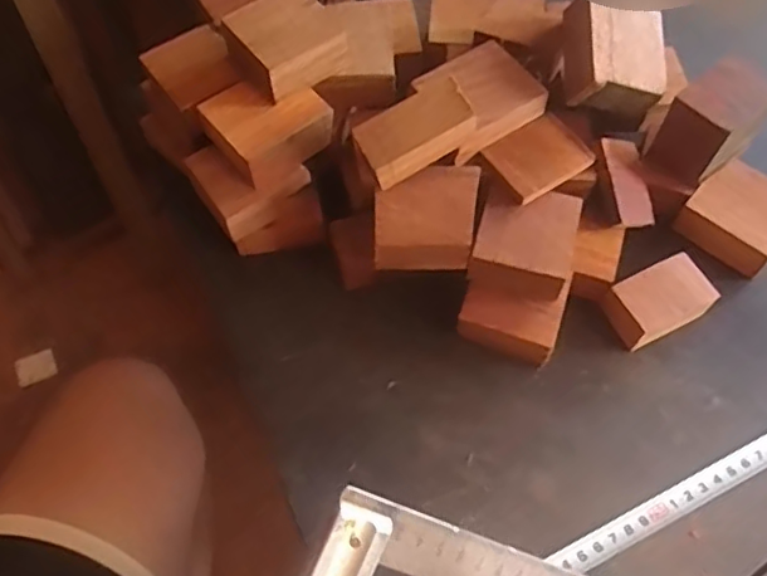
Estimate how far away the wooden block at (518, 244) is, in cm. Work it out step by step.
Edge pixels: (551, 191), (532, 298)
True span ≈ 6.4 cm
Apparent span = √((551 − 532)² + (298 − 191)²) = 109 px
Focal length ≈ 710 px
Distance = focal length × true span ÷ apparent span = 710 × 6.4 ÷ 109 = 41.7 cm
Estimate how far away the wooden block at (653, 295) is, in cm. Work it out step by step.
Edge pixels: (610, 324), (705, 275)
True span ≈ 6.5 cm
Apparent span = √((705 − 610)² + (324 − 275)²) = 107 px
Distance = focal length × true span ÷ apparent span = 710 × 6.5 ÷ 107 = 43.1 cm
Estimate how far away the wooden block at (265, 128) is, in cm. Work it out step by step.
Edge pixels: (220, 150), (318, 95)
True span ≈ 6.8 cm
Apparent span = √((318 − 220)² + (150 − 95)²) = 112 px
Distance = focal length × true span ÷ apparent span = 710 × 6.8 ÷ 112 = 43.1 cm
